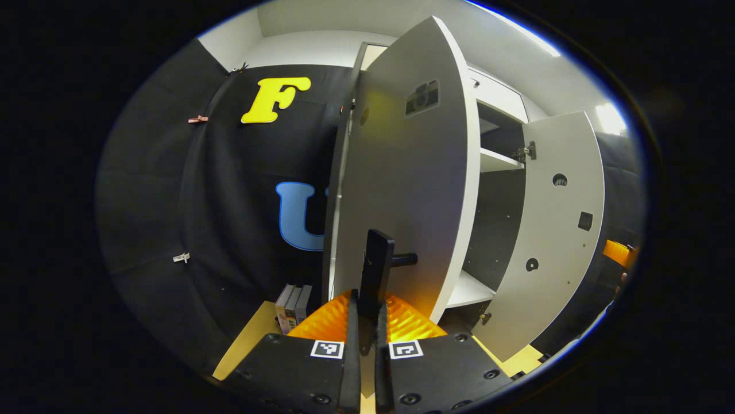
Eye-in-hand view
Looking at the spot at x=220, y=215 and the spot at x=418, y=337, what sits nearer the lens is the spot at x=418, y=337.
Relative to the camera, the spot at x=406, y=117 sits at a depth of 0.155m.
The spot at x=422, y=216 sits 0.133m from the camera.
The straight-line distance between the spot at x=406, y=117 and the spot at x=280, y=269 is 0.759m.
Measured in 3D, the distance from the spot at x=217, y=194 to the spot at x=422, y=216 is 0.805m.
